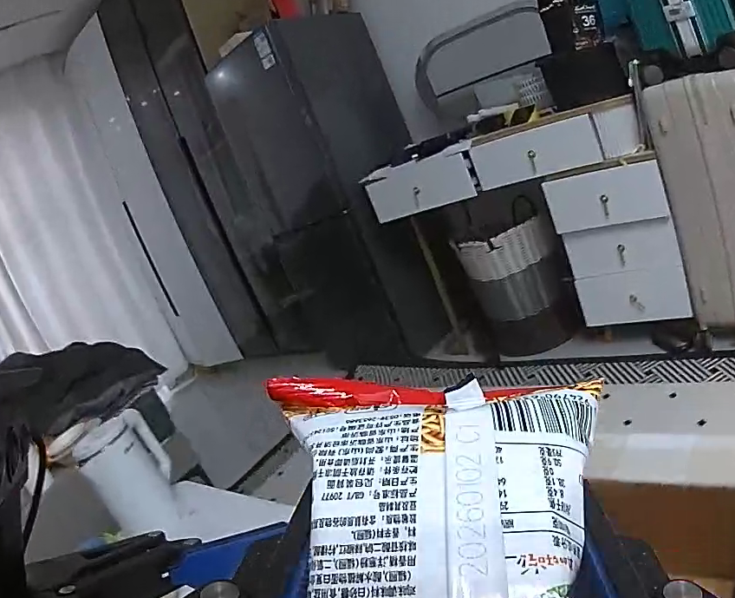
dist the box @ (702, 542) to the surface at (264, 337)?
About 2.80 m apart.

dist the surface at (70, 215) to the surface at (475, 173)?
About 2.76 m apart.

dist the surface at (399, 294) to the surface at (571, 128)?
About 1.00 m apart.

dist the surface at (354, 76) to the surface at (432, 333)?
About 1.13 m apart.

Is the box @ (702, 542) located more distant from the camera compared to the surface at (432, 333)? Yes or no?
No

